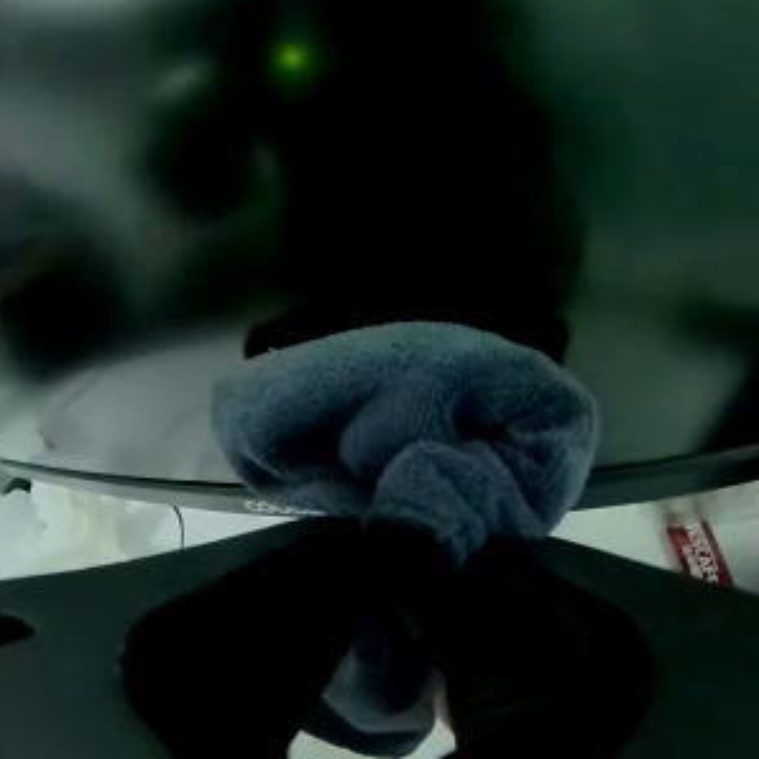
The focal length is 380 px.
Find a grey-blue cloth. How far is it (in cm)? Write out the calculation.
Pixel: (451, 433)
Opposite edges: (373, 522), (434, 326)
Size in pixels = sqrt((434 - 373)^2 + (522 - 326)^2) = 205 px
Real size: about 4.3 cm
Distance = focal length * real size / size in pixels = 380 * 4.3 / 205 = 8.0 cm
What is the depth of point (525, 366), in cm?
8.4
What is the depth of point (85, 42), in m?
0.06
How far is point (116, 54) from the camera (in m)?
0.06
